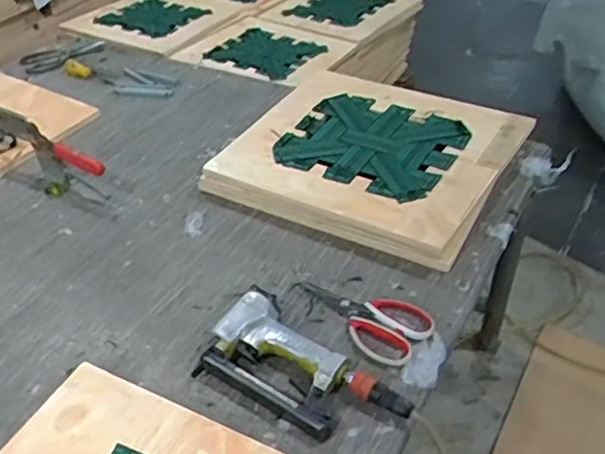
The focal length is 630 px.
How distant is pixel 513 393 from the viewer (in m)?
1.301

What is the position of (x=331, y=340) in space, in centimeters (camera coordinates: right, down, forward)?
(3.7, 14.3, 80.6)

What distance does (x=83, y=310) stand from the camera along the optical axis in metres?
0.860

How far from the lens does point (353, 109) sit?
3.807ft

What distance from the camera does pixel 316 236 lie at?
976 millimetres

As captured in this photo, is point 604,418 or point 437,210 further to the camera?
point 604,418

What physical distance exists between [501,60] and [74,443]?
2259 mm

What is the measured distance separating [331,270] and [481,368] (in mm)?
633

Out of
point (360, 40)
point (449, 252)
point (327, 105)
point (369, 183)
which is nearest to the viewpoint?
point (449, 252)

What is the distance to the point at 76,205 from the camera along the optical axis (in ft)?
3.460

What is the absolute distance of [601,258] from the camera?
1603 mm

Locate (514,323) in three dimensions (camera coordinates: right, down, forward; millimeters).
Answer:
(483, 219, 1443)

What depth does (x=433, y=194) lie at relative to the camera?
950 millimetres

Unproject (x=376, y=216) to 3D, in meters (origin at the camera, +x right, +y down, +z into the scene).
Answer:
(0.109, -0.016, 0.928)

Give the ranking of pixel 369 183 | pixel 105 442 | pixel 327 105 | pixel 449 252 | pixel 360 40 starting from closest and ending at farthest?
1. pixel 105 442
2. pixel 449 252
3. pixel 369 183
4. pixel 327 105
5. pixel 360 40

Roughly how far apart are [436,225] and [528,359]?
0.638 meters

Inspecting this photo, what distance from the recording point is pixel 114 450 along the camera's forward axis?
67.4cm

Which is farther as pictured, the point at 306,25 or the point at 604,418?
the point at 306,25

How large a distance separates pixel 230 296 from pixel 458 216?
13.44 inches

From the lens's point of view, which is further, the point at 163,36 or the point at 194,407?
the point at 163,36

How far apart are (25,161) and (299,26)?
3.577 feet

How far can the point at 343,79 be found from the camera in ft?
3.982

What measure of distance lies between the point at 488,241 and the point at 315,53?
106.8 centimetres
